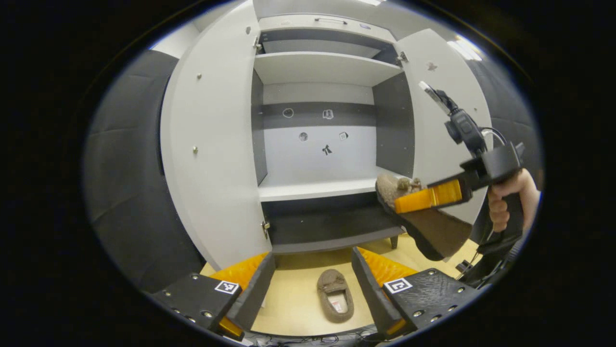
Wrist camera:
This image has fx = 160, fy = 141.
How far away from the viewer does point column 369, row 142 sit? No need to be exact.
About 56 cm.
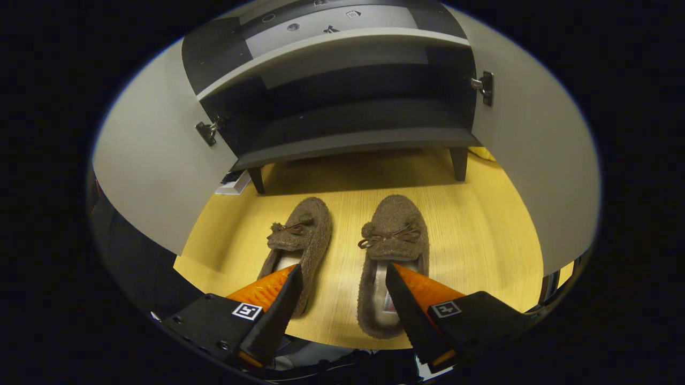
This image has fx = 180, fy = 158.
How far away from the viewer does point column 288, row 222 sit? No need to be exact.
About 25 cm.
